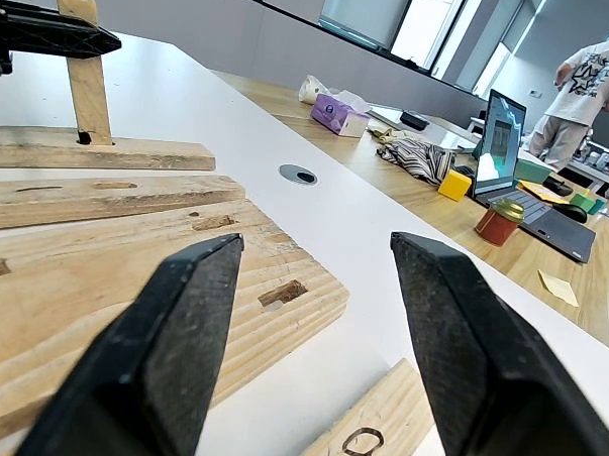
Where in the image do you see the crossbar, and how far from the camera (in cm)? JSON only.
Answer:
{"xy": [89, 81], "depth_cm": 28.4}

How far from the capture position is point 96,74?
284mm

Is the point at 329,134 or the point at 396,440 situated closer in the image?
the point at 396,440

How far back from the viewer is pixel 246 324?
0.17 meters

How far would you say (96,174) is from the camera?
0.30 meters

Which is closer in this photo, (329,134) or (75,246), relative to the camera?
(75,246)

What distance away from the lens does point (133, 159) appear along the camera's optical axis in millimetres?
322

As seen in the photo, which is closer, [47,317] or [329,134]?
[47,317]

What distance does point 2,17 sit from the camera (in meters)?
0.22

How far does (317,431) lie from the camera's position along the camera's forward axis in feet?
0.53

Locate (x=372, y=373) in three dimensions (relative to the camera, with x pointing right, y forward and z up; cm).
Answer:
(4.6, 20.5, -9.9)

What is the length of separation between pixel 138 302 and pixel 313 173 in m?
0.42

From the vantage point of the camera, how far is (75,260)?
176 mm

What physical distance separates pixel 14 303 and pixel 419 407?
213 mm

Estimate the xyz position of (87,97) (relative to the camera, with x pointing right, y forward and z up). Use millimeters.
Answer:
(-200, 289, 121)

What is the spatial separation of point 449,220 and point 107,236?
1.577 feet

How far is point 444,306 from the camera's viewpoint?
64 millimetres

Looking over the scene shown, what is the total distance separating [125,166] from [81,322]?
21.6cm
